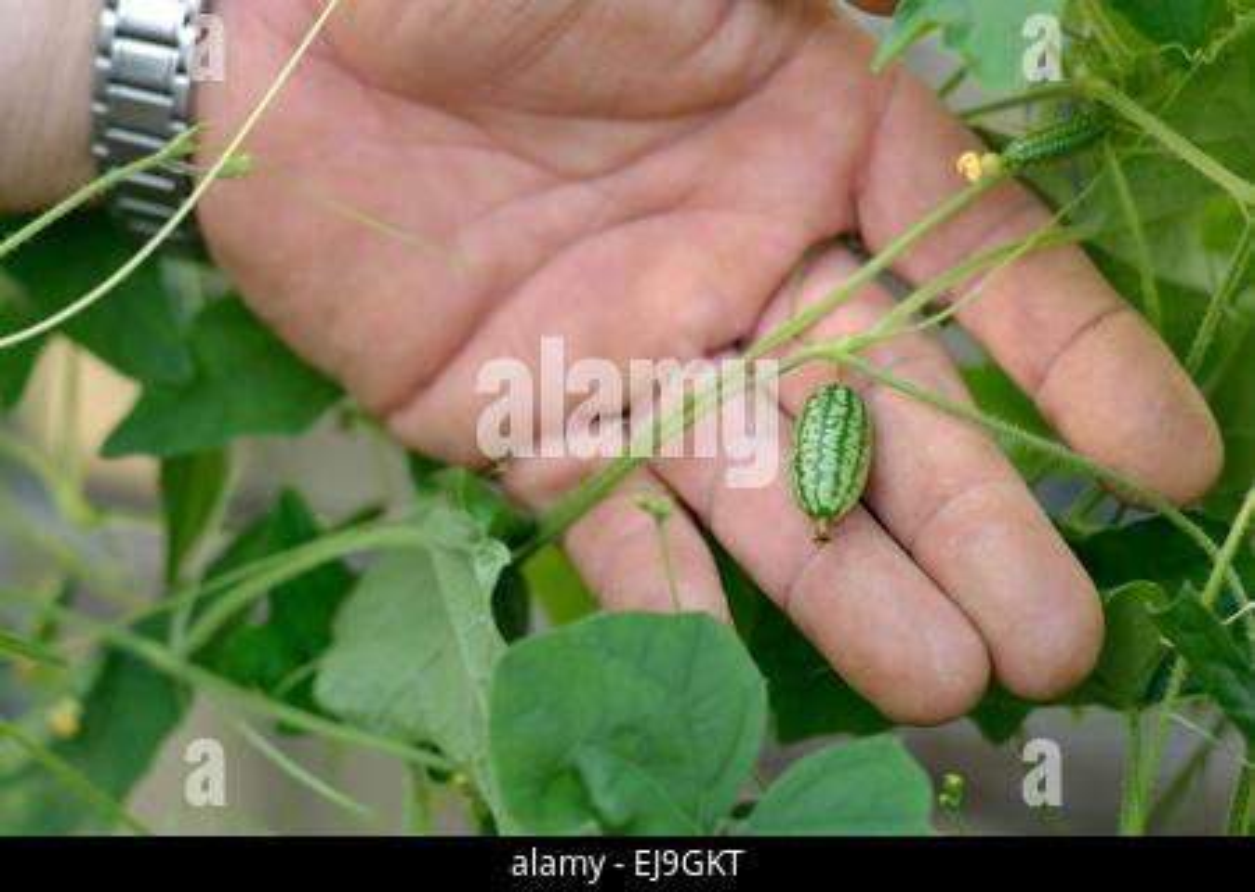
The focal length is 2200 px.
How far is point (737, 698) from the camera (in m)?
0.290
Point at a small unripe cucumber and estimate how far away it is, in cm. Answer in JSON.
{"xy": [829, 455], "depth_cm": 33.5}
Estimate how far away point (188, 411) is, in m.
0.397
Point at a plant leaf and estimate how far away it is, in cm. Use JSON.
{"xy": [422, 642], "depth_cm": 36.8}
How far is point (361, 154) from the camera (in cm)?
38.4
